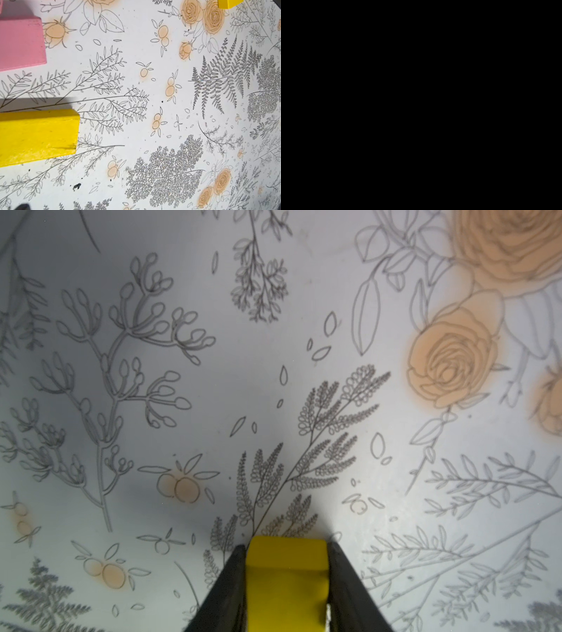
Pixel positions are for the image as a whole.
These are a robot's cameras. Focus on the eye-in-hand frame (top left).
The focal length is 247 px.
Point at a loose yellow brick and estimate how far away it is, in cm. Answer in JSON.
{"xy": [30, 137], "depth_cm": 16.7}
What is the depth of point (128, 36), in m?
0.22
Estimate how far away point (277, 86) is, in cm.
43.8
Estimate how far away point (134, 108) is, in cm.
23.9
